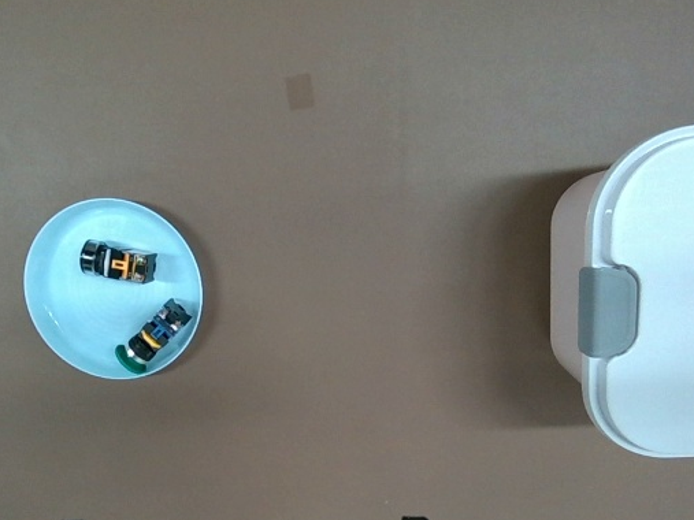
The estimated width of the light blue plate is 186 millimeters.
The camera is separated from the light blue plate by 560 millimeters.
